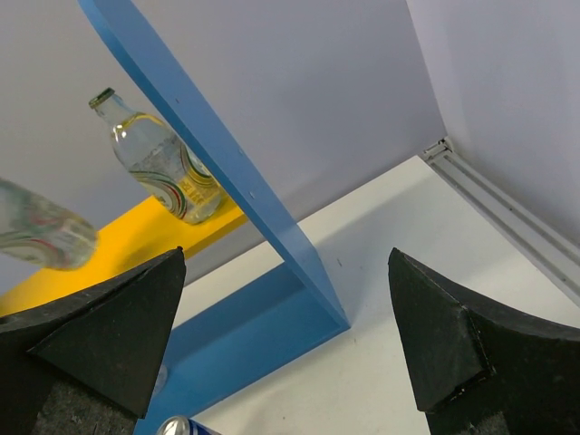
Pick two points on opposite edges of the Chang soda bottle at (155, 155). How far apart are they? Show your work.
Actual span ≈ 16.5 cm
Edges: (97, 97), (213, 213)
Span in pixels = √((213 − 97)² + (213 − 97)²) = 164 px
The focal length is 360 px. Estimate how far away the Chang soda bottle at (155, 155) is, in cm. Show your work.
Depth = focal length × actual span ÷ span in pixels = 360 × 16.5 ÷ 164 = 36.2 cm
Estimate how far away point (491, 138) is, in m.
0.568
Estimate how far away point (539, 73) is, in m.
0.393
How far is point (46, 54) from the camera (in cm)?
53.6
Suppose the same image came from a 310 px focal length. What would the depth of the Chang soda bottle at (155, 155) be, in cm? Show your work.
Depth = focal length × actual span ÷ span in pixels = 310 × 16.5 ÷ 164 = 31.2 cm
